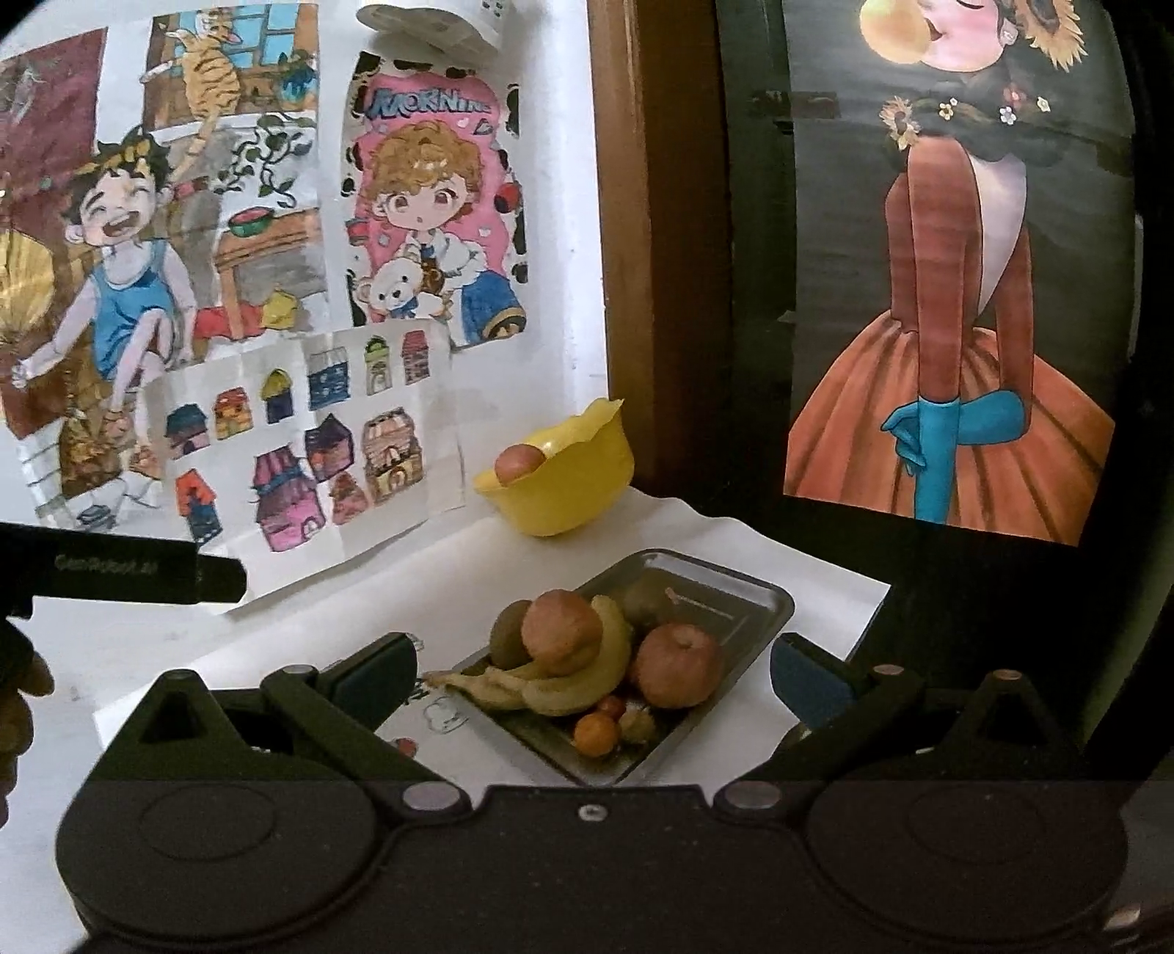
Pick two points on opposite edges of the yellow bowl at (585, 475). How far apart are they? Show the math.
Physical size ≈ 17.0 cm
Opposite edges: (499, 510), (627, 442)
Size in the image = √((627 − 499)² + (510 − 442)²) = 145 px
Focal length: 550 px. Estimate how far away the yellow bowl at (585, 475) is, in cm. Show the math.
Distance = focal length × physical size / size in the image = 550 × 17.0 / 145 = 64.5 cm
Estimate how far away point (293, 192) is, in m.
0.432
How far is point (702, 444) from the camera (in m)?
0.876
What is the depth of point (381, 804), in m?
0.052
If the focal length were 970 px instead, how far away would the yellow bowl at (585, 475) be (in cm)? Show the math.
Distance = focal length × physical size / size in the image = 970 × 17.0 / 145 = 113.7 cm
